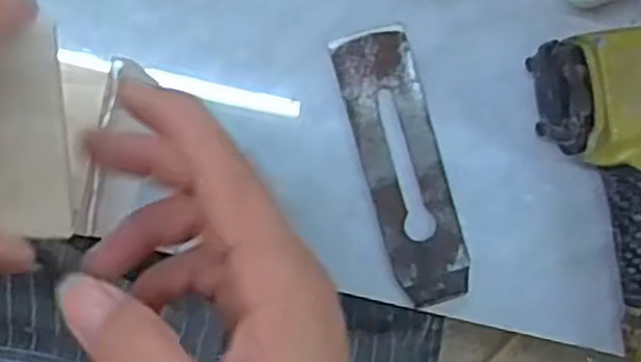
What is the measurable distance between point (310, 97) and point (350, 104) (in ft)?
0.076

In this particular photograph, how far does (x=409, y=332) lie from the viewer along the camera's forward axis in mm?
478

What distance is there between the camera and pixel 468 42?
452 millimetres

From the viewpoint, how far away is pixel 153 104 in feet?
0.814

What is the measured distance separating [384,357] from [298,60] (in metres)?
0.175

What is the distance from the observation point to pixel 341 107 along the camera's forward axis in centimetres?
44.5

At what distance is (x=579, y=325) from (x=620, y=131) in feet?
0.419

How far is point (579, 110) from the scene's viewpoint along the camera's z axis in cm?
40.9

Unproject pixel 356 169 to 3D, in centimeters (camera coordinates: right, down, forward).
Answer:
(2.0, -0.7, 44.8)

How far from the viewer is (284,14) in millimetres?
443

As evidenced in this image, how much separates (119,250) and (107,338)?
0.200 feet

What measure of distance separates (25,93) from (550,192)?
12.34 inches

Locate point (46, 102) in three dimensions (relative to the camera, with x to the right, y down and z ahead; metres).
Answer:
(-0.082, -0.023, 0.242)

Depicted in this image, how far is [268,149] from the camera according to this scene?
440 millimetres

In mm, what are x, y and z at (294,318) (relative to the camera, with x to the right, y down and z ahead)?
(-8, 43, 248)

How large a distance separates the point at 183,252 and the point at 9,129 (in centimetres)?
9.0

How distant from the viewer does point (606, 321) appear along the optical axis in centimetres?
46.7

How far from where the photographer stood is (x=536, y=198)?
46.1cm
